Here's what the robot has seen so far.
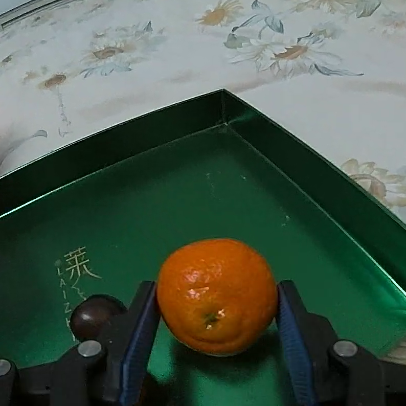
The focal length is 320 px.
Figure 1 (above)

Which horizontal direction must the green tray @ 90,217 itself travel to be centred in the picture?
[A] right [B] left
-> A
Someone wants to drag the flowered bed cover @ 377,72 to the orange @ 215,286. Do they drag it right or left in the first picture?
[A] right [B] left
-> B
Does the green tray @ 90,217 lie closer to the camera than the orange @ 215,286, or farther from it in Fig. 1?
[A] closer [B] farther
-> B
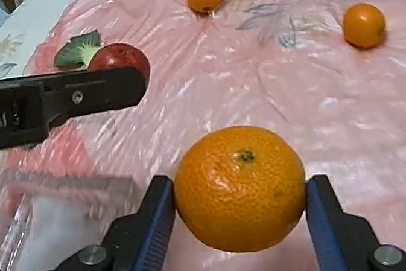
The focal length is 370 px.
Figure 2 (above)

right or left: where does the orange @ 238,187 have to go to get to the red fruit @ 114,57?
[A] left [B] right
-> A
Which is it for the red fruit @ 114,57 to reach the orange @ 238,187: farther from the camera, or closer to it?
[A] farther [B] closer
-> B
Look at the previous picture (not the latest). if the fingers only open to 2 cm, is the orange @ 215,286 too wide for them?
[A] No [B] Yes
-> B
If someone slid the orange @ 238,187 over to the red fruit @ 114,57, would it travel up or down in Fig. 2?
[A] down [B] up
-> B
